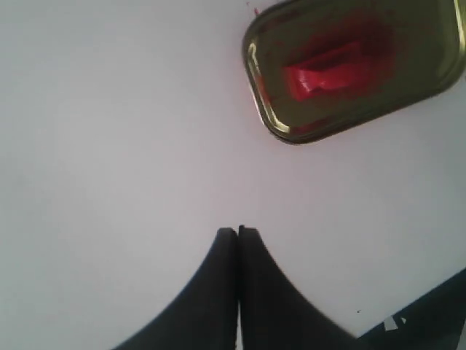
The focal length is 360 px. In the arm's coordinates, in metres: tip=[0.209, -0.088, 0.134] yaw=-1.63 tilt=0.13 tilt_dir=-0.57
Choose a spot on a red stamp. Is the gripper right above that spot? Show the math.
Red stamp: at (324, 73)
Spot straight below the gripper: (222, 164)
Gap right in the picture ≈ 0.063 m
Gap up in the picture ≈ 0.058 m
Picture right, in the arm's axes = (cos(yaw), sin(yaw)) = (cos(-1.63), sin(-1.63)) = (-0.059, -0.998)
Picture up, in the arm's axes = (-sin(yaw), cos(yaw)) = (0.998, -0.059)
Move = gap right × picture right + gap up × picture up = 0.063 × (-0.059, -0.998) + 0.058 × (0.998, -0.059) = (0.054, -0.066) m
Goal = tip + move = (0.209, -0.088) + (0.054, -0.066) = (0.263, -0.154) m
Distance to move = √(0.054² + (-0.066)²) = 0.085 m
Lined up (within 0.02 m)? 0.085 ≥ 0.02, so no
